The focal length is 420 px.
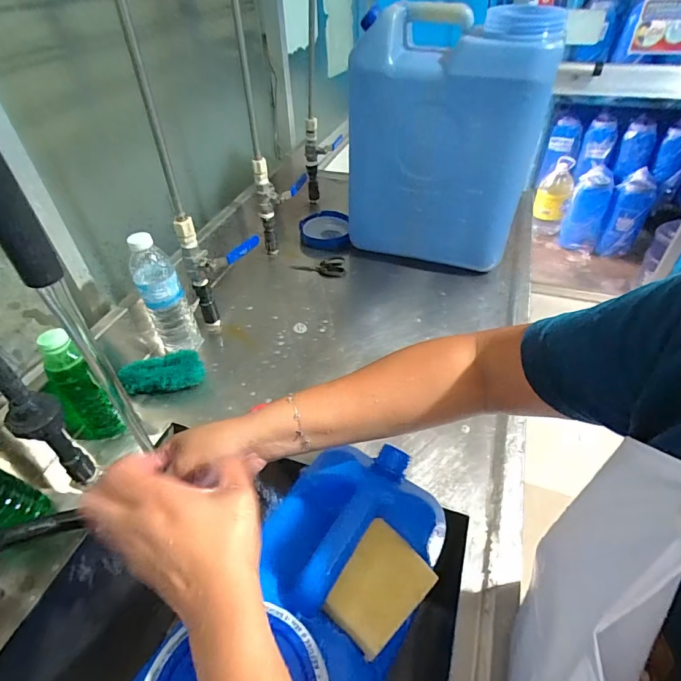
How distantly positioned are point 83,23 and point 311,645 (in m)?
1.002

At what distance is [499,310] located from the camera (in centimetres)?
77.5

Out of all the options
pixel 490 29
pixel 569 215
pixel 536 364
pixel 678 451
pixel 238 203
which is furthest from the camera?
pixel 569 215

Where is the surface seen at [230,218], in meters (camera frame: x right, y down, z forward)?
(-0.218, -0.243, 0.840)

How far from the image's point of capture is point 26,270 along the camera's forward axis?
21.6 centimetres

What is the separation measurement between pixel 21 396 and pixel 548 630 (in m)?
0.501

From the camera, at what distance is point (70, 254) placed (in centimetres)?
62.9

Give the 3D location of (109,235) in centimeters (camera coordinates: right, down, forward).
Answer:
(-38.6, -17.6, 70.3)

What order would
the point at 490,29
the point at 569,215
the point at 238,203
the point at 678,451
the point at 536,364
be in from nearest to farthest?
the point at 678,451 → the point at 536,364 → the point at 490,29 → the point at 238,203 → the point at 569,215

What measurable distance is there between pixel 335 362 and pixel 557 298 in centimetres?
182.2

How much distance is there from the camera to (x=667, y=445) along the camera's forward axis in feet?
0.761

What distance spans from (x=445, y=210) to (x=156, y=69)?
75.6 centimetres

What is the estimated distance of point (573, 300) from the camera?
83.69 inches

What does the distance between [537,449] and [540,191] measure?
244.9 centimetres

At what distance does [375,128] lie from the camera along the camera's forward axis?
714 mm

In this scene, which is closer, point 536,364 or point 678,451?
point 678,451

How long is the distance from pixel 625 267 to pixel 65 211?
2.665 meters

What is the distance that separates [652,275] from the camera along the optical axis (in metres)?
2.039

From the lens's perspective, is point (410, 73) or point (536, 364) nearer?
point (536, 364)

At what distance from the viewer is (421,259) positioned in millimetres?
863

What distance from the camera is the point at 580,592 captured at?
0.248 m

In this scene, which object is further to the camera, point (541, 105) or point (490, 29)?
point (541, 105)

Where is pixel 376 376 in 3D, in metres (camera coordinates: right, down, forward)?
(0.033, 0.033, 0.393)
